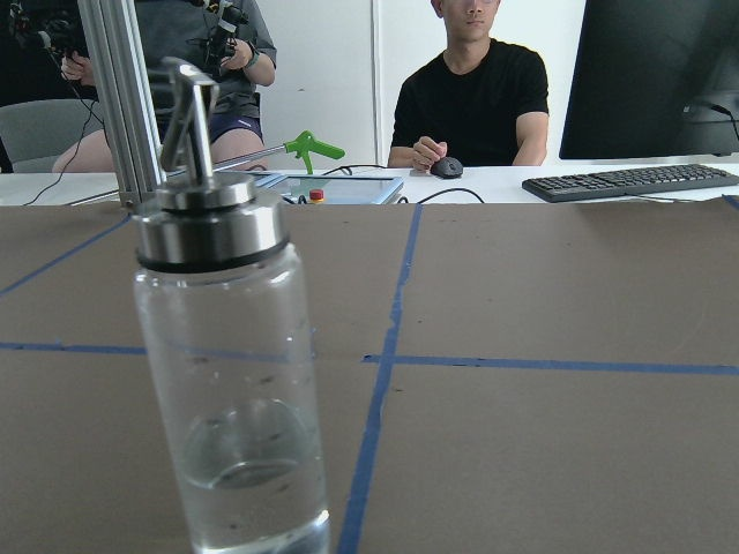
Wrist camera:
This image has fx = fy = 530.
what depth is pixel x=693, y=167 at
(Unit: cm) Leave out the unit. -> 121.2
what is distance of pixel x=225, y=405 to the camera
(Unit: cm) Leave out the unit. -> 18.8
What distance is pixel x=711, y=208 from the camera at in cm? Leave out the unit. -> 68.3
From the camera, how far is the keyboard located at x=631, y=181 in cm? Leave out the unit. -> 112.3
